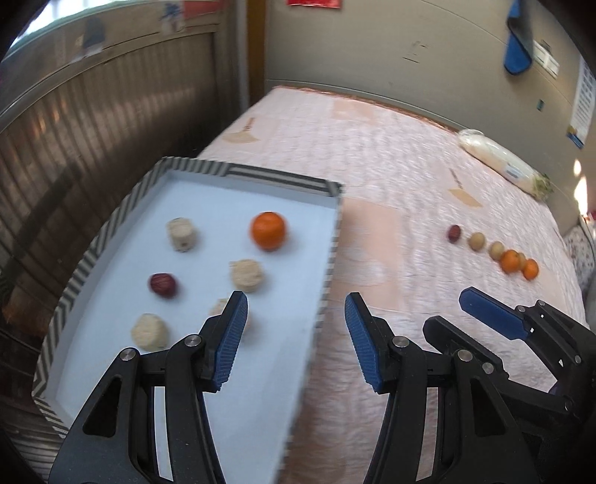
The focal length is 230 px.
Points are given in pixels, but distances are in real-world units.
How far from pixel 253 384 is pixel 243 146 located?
0.317 meters

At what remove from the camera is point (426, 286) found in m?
0.200

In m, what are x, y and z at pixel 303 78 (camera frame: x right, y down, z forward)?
(0.028, -0.552, 0.624)

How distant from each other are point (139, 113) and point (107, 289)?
1.028ft

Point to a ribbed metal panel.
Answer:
[93, 123]

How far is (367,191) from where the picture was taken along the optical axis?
27.6cm

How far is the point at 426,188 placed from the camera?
0.297 meters

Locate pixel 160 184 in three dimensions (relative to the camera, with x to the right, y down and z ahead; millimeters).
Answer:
(-171, -74, 250)

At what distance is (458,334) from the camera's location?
90 millimetres

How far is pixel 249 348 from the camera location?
16.0 centimetres

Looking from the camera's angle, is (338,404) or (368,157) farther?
(368,157)

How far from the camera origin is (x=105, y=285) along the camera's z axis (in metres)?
0.173

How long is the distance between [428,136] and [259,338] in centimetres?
52.9

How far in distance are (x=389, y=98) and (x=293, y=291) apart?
0.732m

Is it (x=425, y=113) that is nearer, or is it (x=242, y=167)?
(x=242, y=167)

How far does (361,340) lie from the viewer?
0.284 ft

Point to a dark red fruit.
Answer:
[163,285]

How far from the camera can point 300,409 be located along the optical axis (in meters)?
0.135

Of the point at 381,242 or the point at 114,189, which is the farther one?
the point at 114,189
